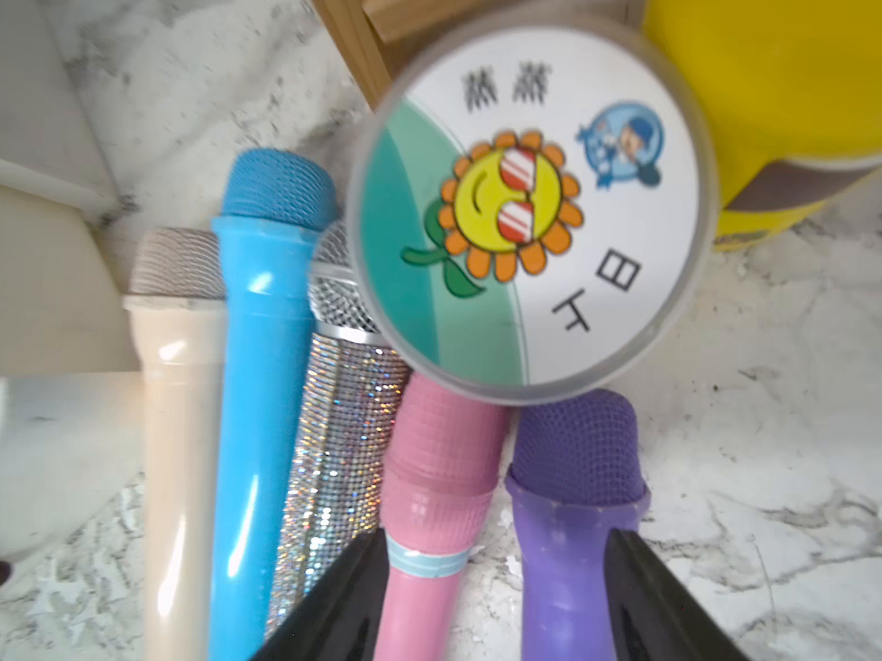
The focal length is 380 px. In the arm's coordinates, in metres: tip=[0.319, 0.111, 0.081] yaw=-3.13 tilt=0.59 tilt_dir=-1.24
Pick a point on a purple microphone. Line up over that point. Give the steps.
Purple microphone: at (577, 450)
Where the gripper would land: (507, 512)
Gap right in the image ≈ 0.022 m
Gap up in the image ≈ 0.020 m
Image right, in the arm's axes = (cos(yaw), sin(yaw)) = (cos(-3.13), sin(-3.13)) = (-1.000, -0.012)
Image up, in the arm's axes = (-sin(yaw), cos(yaw)) = (0.012, -1.000)
Move = gap right × image right + gap up × image up = 0.022 × (-1.000, -0.012) + 0.020 × (0.012, -1.000) = (-0.022, -0.020) m
Target = tip + move = (0.319, 0.111) + (-0.022, -0.020) = (0.297, 0.091) m
Distance to move = √((-0.022)² + (-0.020)²) = 0.030 m
Lined up to begin with (within 0.02 m)? 0.030 ≥ 0.02, so no
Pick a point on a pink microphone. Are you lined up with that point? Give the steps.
Pink microphone: at (444, 450)
Where the gripper would land: (507, 512)
Gap right in the image ≈ -0.022 m
Gap up in the image ≈ 0.018 m
Image right, in the arm's axes = (cos(yaw), sin(yaw)) = (cos(-3.13), sin(-3.13)) = (-1.000, -0.012)
Image up, in the arm's axes = (-sin(yaw), cos(yaw)) = (0.012, -1.000)
Move = gap right × image right + gap up × image up = -0.022 × (-1.000, -0.012) + 0.018 × (0.012, -1.000) = (0.022, -0.018) m
Target = tip + move = (0.319, 0.111) + (0.022, -0.018) = (0.341, 0.093) m
Distance to move = √(0.022² + (-0.018)²) = 0.028 m
Lined up (within 0.02 m)? 0.028 ≥ 0.02, so no
